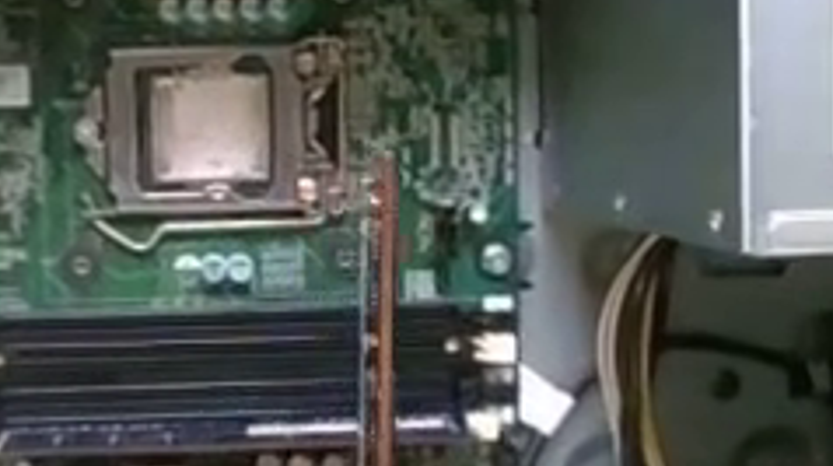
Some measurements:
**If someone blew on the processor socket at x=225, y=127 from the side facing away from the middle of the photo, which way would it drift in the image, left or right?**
right

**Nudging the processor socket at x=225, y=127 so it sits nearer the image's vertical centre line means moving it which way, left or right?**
right

